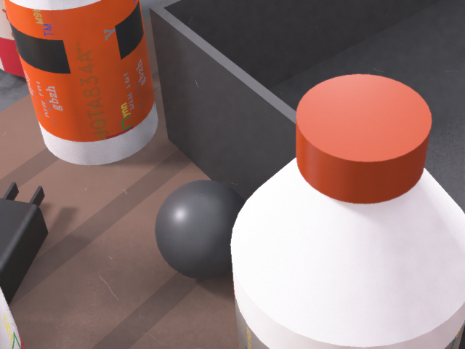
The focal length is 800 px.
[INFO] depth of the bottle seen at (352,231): 0.18 m.
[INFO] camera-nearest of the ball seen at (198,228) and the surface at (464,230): The surface at (464,230).
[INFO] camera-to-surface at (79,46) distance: 0.33 m.
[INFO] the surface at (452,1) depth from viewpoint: 0.46 m.
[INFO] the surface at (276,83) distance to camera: 0.41 m.
